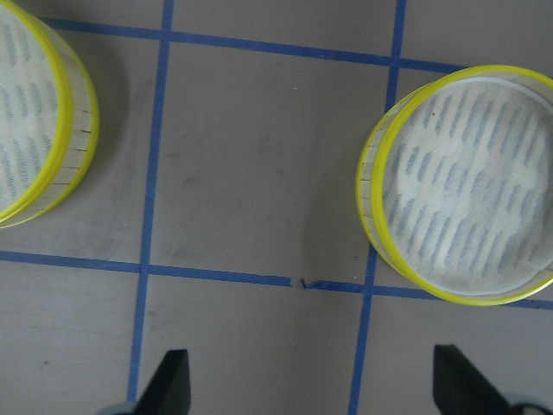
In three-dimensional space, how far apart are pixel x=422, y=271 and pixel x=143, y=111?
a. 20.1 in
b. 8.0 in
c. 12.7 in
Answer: c. 12.7 in
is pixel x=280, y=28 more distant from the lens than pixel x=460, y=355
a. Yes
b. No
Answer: a. Yes
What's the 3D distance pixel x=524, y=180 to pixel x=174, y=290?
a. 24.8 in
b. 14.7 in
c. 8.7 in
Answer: b. 14.7 in
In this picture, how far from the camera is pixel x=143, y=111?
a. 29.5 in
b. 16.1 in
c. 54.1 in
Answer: b. 16.1 in
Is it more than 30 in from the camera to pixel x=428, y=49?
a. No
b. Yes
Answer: a. No
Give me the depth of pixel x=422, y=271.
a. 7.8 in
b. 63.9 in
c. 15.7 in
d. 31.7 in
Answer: c. 15.7 in
